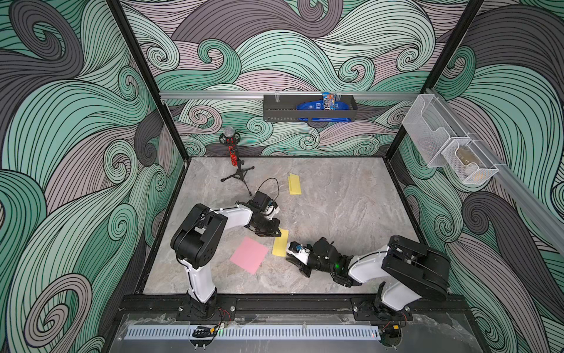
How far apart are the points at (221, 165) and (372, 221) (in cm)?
82.4
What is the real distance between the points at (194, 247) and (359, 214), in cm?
75.7
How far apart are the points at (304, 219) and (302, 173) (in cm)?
28.1
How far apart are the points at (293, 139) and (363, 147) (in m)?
0.41
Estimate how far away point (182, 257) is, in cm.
52.4
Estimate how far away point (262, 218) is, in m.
0.82
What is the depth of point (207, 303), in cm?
63.9
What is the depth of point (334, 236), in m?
0.93
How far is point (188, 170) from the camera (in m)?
1.18
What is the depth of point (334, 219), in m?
0.98
